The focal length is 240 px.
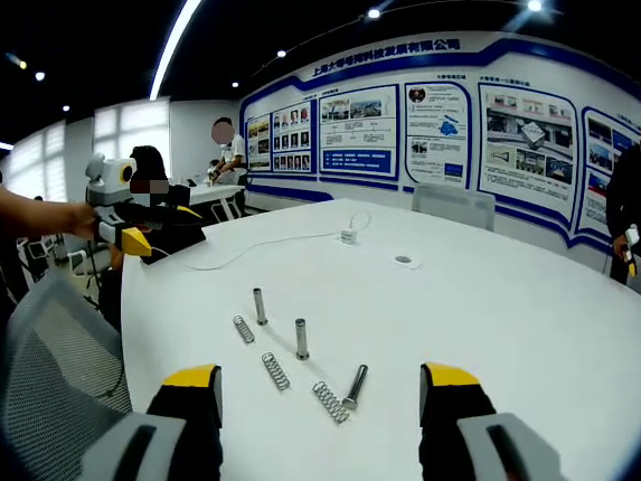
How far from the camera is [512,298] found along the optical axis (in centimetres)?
36.0

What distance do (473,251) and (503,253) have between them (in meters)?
0.130

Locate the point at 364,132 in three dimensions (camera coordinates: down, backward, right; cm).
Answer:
(-123.1, -244.7, 48.9)

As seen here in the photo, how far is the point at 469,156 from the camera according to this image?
5.578ft

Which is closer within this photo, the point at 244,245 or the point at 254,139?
the point at 244,245

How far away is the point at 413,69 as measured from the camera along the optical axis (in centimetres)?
178.2

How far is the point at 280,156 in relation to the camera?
3666mm

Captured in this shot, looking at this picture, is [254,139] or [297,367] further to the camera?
[254,139]

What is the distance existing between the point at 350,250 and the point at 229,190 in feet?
6.403

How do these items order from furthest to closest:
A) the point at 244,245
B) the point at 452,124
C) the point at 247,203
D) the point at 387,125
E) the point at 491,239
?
the point at 247,203 → the point at 387,125 → the point at 452,124 → the point at 491,239 → the point at 244,245

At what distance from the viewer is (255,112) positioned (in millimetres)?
3910

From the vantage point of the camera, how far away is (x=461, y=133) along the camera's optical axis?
168.5cm

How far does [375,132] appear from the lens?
92.36 inches

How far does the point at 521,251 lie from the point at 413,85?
6.637 feet

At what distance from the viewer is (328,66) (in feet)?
8.175

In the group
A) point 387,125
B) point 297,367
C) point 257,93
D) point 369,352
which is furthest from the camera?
point 257,93

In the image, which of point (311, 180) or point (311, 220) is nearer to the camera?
point (311, 220)

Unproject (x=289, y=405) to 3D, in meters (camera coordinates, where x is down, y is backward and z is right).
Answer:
(0.170, -0.199, -0.033)

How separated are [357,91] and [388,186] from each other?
3.949 ft

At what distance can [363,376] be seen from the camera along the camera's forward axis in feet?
0.745

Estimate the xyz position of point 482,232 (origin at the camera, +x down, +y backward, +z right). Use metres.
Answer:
(-0.046, -0.812, 0.673)

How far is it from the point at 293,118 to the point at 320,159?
0.877 metres

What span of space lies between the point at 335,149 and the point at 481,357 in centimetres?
289.5
